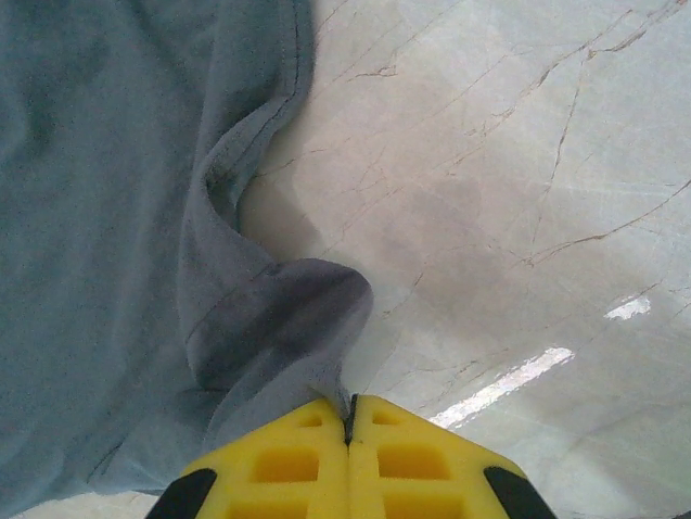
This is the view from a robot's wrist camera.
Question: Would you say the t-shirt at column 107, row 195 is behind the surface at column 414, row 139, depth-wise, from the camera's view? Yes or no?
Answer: yes

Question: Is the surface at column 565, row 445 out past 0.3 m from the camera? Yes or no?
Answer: no

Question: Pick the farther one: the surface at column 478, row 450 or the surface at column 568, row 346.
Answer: surface at column 568, row 346

